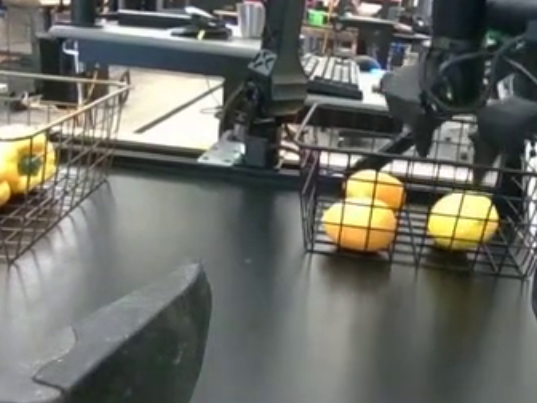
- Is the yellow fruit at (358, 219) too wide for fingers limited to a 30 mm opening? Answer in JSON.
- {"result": true}
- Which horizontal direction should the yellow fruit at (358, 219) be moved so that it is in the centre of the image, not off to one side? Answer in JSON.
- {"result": "left"}
